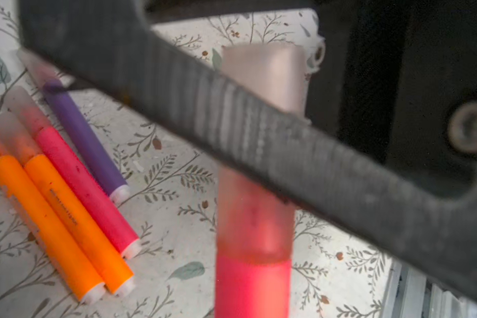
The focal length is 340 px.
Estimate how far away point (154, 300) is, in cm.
21.7
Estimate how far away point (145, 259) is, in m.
0.226
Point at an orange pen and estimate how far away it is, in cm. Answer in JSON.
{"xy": [80, 276], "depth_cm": 19.3}
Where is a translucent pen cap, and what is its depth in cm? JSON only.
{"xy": [13, 134], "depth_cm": 21.8}
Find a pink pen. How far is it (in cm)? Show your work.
Position in the image: (80, 180)
Edges: (10, 89), (136, 255)
Size in the image = sqrt((136 - 10)^2 + (255 - 89)^2) = 208 px
Real size ≈ 13.8 cm
Distance from the camera = focal length * real size / size in the image = 340 * 13.8 / 208 = 22.6 cm
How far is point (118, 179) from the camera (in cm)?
23.2
